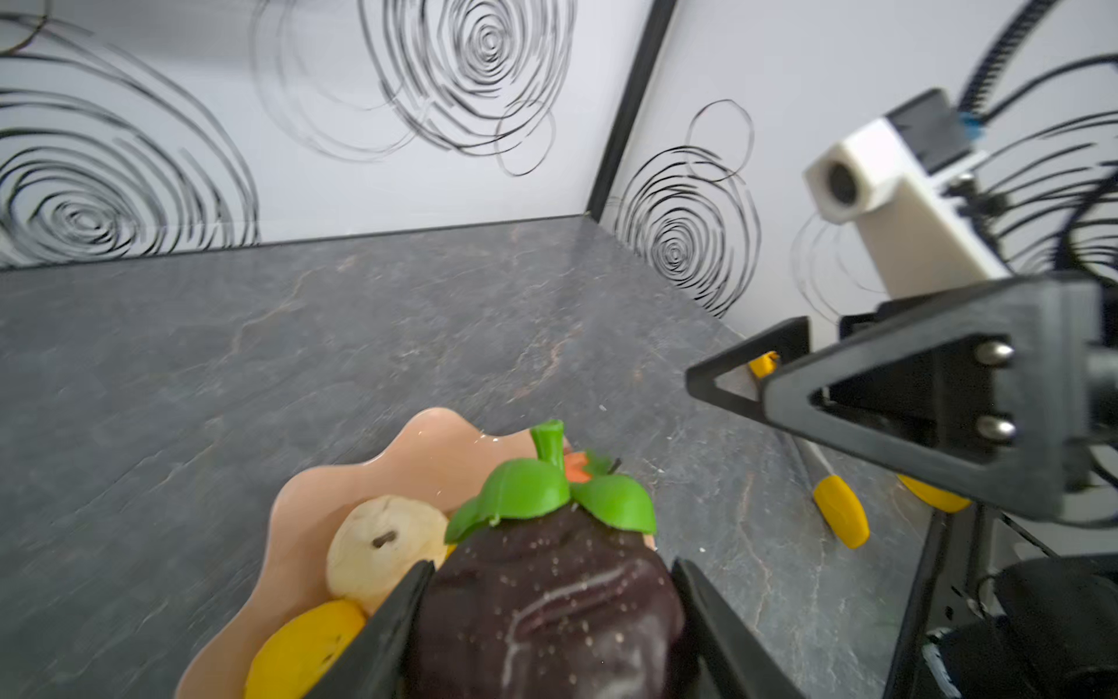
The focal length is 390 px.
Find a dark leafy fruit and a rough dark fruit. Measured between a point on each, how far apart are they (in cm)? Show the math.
Dark leafy fruit: pixel (615, 498), depth ~ 8.3 cm
Rough dark fruit: pixel (549, 607), depth ~ 6.7 cm
Offset across the image ~ 1.8 cm
Depth offset = 8.3 - 6.7 = 1.6 cm
Straight-line distance = sqrt(offset across the image**2 + depth offset**2) = sqrt(1.8**2 + 1.6**2) = 2.4 cm
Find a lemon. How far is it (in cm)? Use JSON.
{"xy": [300, 651], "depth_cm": 17.9}
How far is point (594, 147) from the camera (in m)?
0.779
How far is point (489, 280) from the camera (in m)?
0.566
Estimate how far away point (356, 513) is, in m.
0.223
